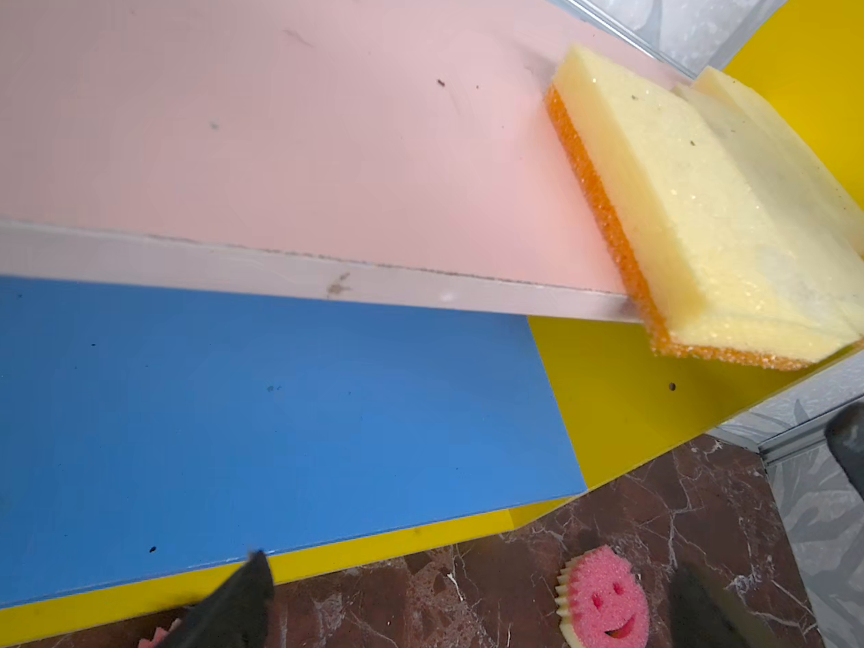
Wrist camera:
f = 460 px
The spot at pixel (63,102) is 0.00 metres above the shelf.
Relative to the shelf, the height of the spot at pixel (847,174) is 0.03 metres.
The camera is 0.07 metres above the shelf.
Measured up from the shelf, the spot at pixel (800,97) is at 0.03 metres.
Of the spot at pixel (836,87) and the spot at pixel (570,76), the spot at pixel (570,76) is lower.
